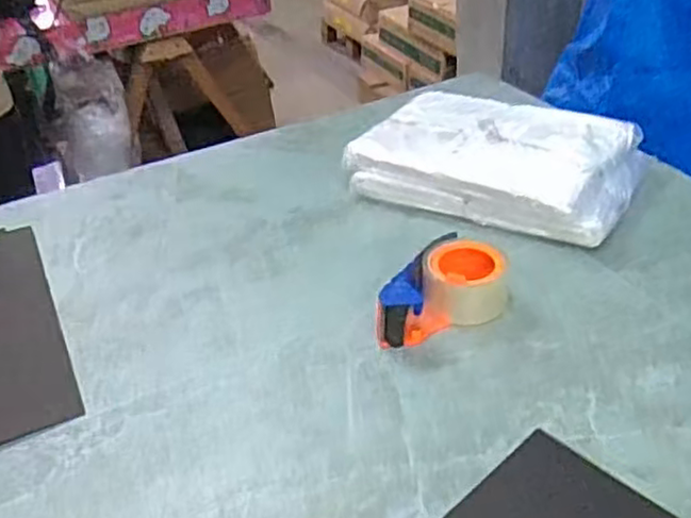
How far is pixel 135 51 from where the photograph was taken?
2099 mm

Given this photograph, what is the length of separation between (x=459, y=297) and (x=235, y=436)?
0.883 ft

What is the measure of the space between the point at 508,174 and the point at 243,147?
1.556 ft

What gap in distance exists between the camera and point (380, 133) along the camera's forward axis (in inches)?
40.05

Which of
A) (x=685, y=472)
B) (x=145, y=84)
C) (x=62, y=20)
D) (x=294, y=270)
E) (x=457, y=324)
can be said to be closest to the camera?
(x=685, y=472)

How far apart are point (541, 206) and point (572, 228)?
43mm

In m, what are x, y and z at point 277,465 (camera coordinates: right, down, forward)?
(-0.060, 0.181, 0.644)

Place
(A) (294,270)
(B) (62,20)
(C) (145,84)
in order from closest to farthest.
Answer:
(A) (294,270) < (B) (62,20) < (C) (145,84)

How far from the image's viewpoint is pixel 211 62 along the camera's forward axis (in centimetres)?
272.2

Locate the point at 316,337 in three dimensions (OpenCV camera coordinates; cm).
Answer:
(-3.0, 8.3, 77.7)

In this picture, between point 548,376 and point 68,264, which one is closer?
point 548,376

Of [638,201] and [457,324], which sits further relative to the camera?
[638,201]

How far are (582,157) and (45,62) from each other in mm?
1550

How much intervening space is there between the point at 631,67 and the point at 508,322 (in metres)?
0.976

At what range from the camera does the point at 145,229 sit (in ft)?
3.298

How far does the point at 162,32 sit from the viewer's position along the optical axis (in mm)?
2072

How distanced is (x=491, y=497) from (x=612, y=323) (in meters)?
0.313

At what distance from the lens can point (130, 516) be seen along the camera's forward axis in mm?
615

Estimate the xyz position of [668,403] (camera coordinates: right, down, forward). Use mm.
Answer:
(290, 130, 664)

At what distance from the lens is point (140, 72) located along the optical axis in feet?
7.062

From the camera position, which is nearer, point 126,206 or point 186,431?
point 186,431

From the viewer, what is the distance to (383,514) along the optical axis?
0.595m

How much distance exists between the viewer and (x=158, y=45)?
2119mm
